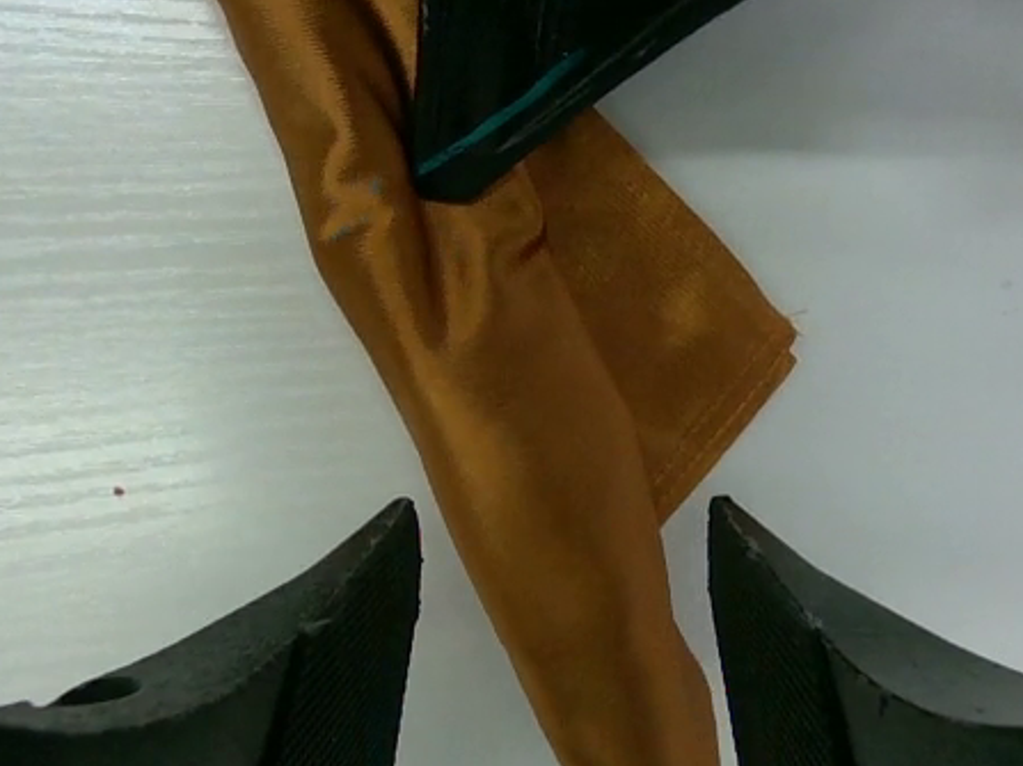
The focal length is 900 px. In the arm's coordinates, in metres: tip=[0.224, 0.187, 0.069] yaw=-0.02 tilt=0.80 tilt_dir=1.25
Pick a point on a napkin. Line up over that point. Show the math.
Napkin: pixel (529, 424)
Where the gripper would land: (502, 481)
Error right in the image: about 0.006 m
Error up in the image: about 0.011 m
Image right, in the arm's axes = (cos(yaw), sin(yaw)) = (cos(-0.02), sin(-0.02)) = (1.000, -0.020)
Image up, in the arm's axes = (-sin(yaw), cos(yaw)) = (0.020, 1.000)
Move = error right * image right + error up * image up = 0.006 * (1.000, -0.020) + 0.011 * (0.020, 1.000) = (0.006, 0.011) m
Target = tip + move = (0.224, 0.187) + (0.006, 0.011) = (0.230, 0.198) m
Length of the move = sqrt(0.006^2 + 0.011^2) = 0.013 m
Lined up before the move (within 0.02 m)? 0.013 < 0.02, so yes
